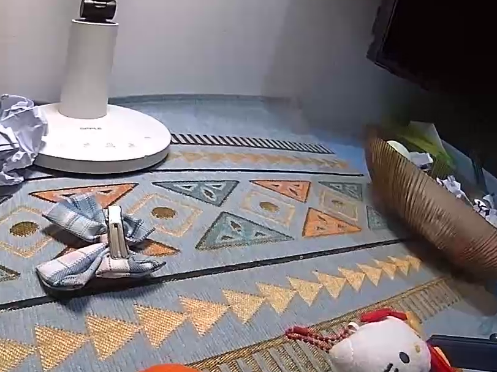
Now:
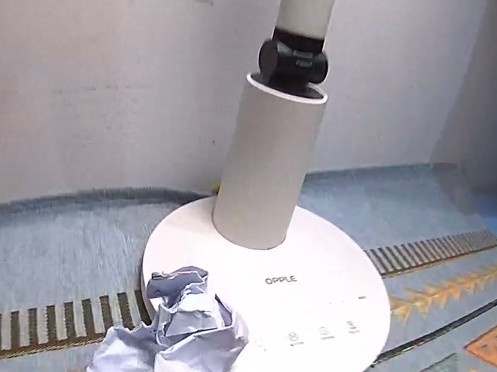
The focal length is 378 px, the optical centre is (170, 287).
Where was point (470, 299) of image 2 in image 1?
[271, 165]
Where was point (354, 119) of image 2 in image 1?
[174, 57]
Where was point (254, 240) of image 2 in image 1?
[79, 113]
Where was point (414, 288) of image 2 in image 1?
[211, 152]
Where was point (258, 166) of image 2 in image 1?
[76, 65]
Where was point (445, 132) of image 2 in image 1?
[269, 70]
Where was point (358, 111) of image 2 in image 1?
[177, 51]
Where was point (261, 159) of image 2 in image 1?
[77, 60]
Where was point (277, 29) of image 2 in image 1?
out of view
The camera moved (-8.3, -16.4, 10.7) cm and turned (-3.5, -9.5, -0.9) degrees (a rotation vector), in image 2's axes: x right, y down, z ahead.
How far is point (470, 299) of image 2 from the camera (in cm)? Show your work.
In image 1: (271, 165)
Lens distortion: too large to triangulate
Depth ≈ 24.7 cm
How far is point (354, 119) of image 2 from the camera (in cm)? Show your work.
In image 1: (174, 57)
Lens distortion: too large to triangulate
Depth ≈ 27.2 cm
